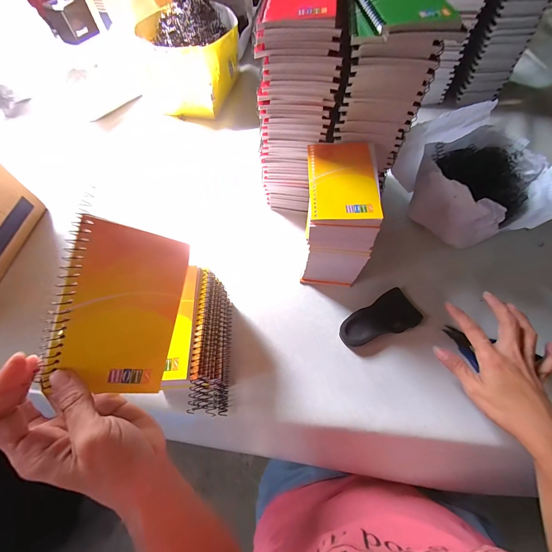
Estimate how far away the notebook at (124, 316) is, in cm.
21.8
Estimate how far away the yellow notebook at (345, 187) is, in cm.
35.0
